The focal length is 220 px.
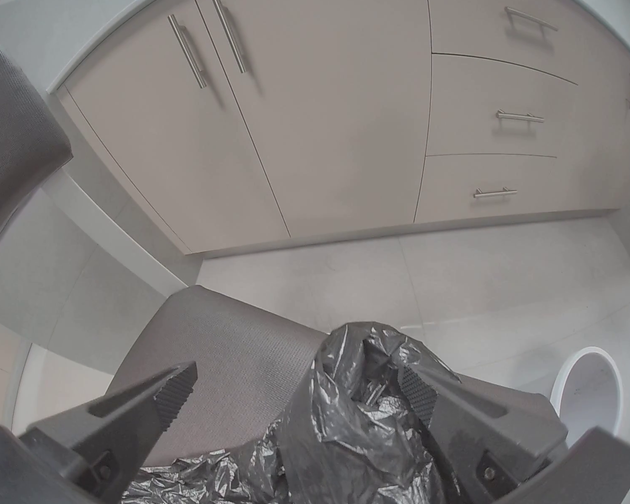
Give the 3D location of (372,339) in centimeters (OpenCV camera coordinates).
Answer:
(2.9, 4.2, 10.1)

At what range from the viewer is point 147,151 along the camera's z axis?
40.3 cm

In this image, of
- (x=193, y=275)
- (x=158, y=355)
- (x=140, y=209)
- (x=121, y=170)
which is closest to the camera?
(x=158, y=355)

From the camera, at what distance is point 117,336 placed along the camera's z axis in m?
0.399

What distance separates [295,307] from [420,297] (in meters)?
0.375

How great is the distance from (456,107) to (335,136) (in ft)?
0.878

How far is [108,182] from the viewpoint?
0.415m

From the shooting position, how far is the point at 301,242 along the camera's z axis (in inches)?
31.08

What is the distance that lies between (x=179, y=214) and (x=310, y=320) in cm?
50.6

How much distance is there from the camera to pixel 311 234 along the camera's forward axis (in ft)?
2.183

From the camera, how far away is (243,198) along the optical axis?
547mm

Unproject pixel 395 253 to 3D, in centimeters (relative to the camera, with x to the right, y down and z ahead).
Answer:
(27.0, 0.4, 71.6)

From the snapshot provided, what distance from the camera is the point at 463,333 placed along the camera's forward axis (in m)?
0.513

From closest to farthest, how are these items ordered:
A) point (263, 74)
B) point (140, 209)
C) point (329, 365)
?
point (329, 365) → point (263, 74) → point (140, 209)

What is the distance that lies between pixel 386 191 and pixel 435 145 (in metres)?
0.164

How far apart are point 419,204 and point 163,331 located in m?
0.630

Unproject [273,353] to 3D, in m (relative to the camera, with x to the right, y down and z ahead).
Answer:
(-0.028, 0.072, 0.143)

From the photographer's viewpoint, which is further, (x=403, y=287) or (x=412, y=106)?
(x=403, y=287)

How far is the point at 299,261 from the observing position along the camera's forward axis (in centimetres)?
76.3

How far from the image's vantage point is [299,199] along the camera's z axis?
0.559 m

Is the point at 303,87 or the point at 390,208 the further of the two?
the point at 390,208

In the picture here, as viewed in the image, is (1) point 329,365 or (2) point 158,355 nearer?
(1) point 329,365

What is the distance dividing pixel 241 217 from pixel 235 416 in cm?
55.0
